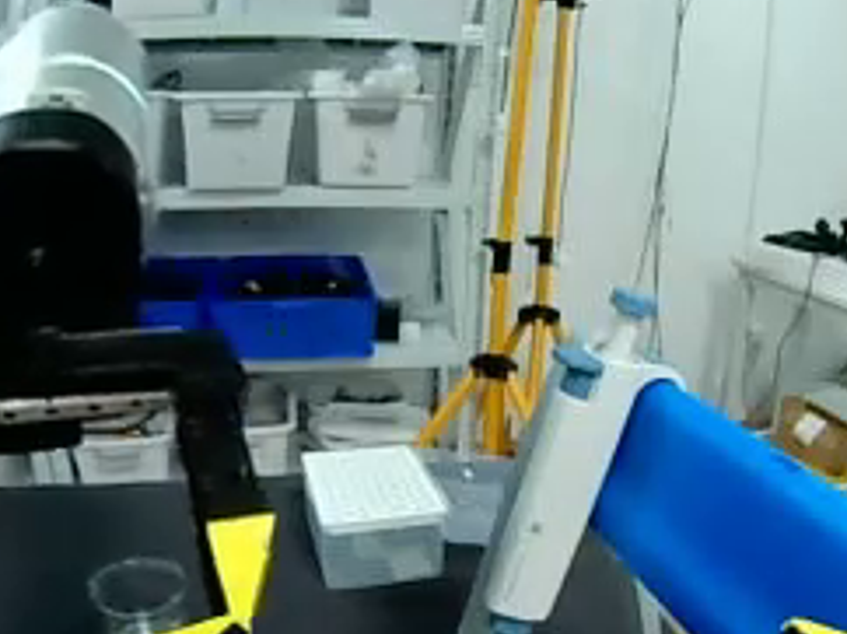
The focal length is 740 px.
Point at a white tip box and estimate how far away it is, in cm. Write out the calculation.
Pixel: (372, 509)
Endpoints: (310, 524), (446, 507)
Size in pixels = sqrt((446 - 310)^2 + (524 - 507)^2) = 137 px
Real size ≈ 11.0 cm
Depth = focal length * real size / size in pixels = 740 * 11.0 / 137 = 59.4 cm
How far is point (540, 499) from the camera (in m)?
0.289
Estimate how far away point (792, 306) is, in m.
2.771
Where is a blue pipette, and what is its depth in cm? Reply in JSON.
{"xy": [547, 506], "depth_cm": 29.0}
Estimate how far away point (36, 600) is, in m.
0.488
